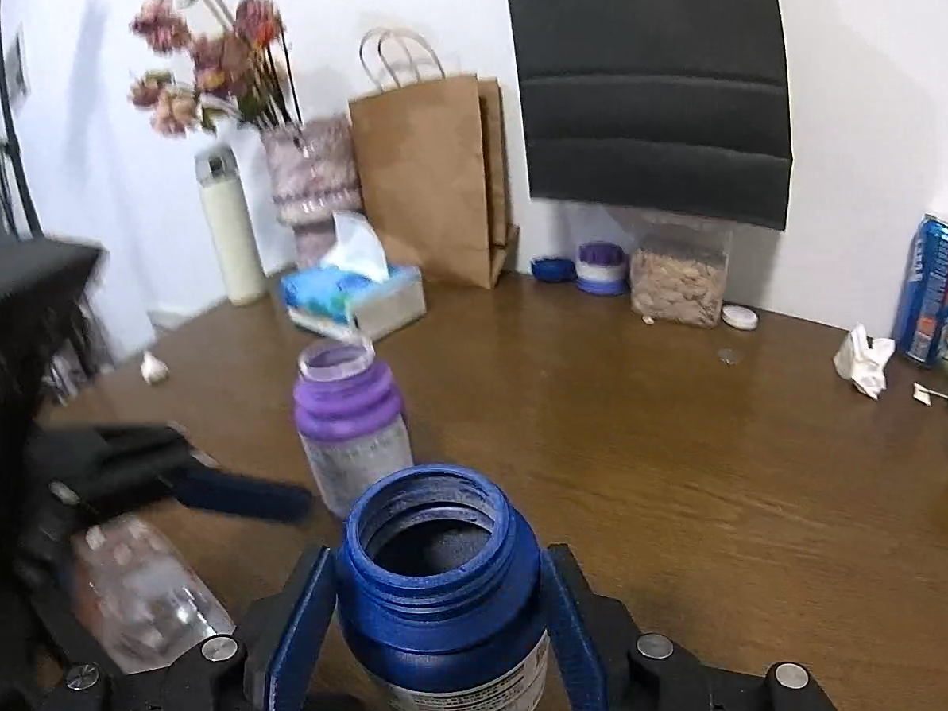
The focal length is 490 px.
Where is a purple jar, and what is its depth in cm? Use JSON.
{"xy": [349, 404], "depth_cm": 24.1}
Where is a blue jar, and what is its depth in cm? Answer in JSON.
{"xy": [437, 558], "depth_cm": 13.9}
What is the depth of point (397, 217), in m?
0.591
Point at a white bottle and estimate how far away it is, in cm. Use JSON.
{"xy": [216, 167], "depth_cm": 54.5}
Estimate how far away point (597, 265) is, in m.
0.512
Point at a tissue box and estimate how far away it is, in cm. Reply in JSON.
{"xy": [335, 303], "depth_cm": 46.2}
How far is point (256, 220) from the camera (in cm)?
81.6
